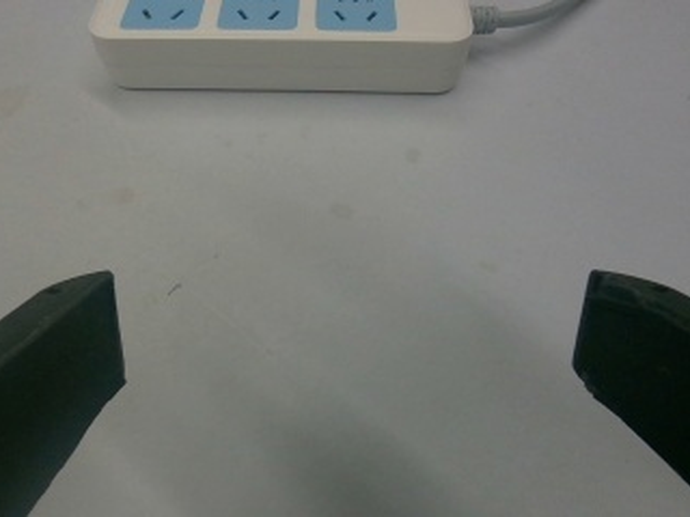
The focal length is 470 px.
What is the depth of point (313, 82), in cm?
21.1
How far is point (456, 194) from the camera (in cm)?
18.8
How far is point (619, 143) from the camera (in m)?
0.200
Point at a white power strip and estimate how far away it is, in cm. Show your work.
Pixel: (346, 46)
Endpoints: (95, 46), (468, 46)
Apparent size = 468 - 95 = 373 px
Real size ≈ 15.8 cm
Depth = focal length × real size / apparent size = 470 × 15.8 / 373 = 19.9 cm
